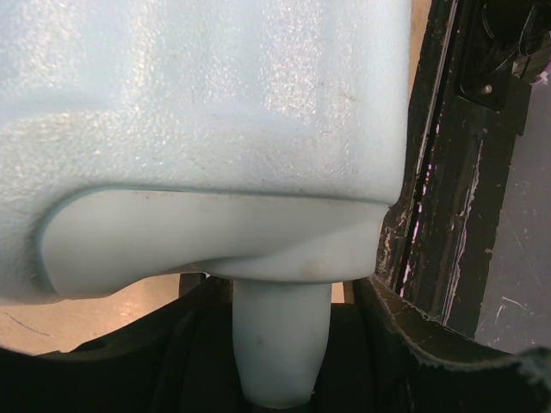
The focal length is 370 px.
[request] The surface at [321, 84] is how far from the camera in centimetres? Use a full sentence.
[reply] The estimated depth of the surface at [321, 84] from the camera is 7.4 cm.
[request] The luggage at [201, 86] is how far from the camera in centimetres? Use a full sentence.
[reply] The estimated depth of the luggage at [201, 86] from the camera is 7.0 cm.
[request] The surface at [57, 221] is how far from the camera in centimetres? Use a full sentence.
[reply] The estimated depth of the surface at [57, 221] from the camera is 7.1 cm.
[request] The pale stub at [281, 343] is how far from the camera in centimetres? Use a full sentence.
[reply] The estimated depth of the pale stub at [281, 343] from the camera is 8.7 cm.
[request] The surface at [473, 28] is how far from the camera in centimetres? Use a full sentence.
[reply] The estimated depth of the surface at [473, 28] from the camera is 38.9 cm.
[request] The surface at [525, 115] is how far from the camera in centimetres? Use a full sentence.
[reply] The estimated depth of the surface at [525, 115] from the camera is 41.8 cm.
